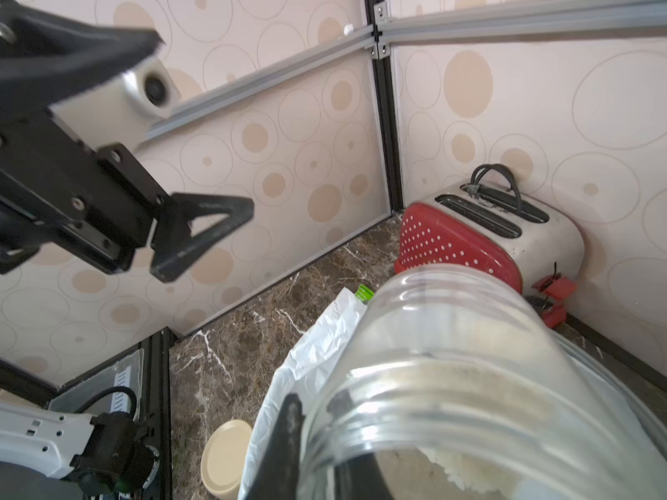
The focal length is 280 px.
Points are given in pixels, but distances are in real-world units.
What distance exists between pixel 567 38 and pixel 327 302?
558mm

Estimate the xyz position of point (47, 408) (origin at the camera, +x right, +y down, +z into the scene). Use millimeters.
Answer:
(-673, 348, 621)

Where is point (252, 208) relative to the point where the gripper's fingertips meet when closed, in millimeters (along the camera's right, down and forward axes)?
(-53, -77, 97)

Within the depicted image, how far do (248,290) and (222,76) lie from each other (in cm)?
49.8

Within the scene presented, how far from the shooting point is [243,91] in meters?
0.53

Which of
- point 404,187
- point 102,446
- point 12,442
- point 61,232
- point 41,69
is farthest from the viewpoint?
point 404,187

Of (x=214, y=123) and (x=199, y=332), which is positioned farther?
(x=199, y=332)

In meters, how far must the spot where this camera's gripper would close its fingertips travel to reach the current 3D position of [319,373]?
0.17

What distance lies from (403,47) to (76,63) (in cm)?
63.6

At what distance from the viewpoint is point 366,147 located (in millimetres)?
754

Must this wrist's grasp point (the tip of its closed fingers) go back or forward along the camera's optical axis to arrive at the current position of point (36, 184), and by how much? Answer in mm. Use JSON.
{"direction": "forward", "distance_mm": 27}

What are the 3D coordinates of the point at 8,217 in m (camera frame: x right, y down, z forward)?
(-0.167, -0.015, 0.134)

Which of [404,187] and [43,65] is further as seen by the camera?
[404,187]

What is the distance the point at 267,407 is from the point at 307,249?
610 millimetres

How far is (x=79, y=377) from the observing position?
0.66 meters

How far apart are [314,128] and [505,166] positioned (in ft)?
1.32

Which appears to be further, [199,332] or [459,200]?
[199,332]

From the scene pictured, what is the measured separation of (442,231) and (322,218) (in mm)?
392

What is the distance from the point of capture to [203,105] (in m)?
0.51

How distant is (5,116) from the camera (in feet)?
0.33

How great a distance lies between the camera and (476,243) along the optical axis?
0.43m

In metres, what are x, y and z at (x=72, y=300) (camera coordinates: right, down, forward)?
(-0.570, 0.103, 0.578)

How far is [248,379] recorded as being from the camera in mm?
565

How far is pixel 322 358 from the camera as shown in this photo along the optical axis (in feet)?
0.83

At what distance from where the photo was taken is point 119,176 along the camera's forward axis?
17.5 centimetres

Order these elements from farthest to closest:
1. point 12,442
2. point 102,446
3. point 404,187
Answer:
point 404,187 → point 102,446 → point 12,442

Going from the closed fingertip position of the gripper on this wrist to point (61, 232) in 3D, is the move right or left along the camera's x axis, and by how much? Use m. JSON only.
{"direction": "left", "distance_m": 0.150}
